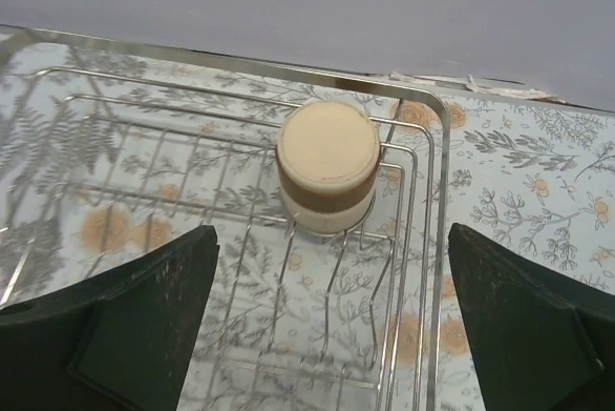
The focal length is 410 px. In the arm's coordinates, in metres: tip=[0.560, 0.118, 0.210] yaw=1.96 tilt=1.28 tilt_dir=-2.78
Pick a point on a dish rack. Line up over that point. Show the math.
Dish rack: at (124, 156)
Spot straight below the gripper: (319, 303)
Offset right in the picture ≈ -0.177 m
Offset up in the picture ≈ 0.125 m
Picture right, in the arm's axes = (cos(yaw), sin(yaw)) = (cos(1.96), sin(1.96)) = (-0.379, 0.925)
Picture up, in the arm's axes = (-sin(yaw), cos(yaw)) = (-0.925, -0.379)
Move = offset right · picture right + offset up · picture up = -0.177 · (-0.379, 0.925) + 0.125 · (-0.925, -0.379) = (-0.049, -0.211) m
New position = tip + move = (0.560, 0.118) + (-0.049, -0.211) = (0.511, -0.093) m
Distance to move = √((-0.049)² + (-0.211)²) = 0.217 m
Lined up before moving (within 0.02 m)? 0.217 ≥ 0.02, so no
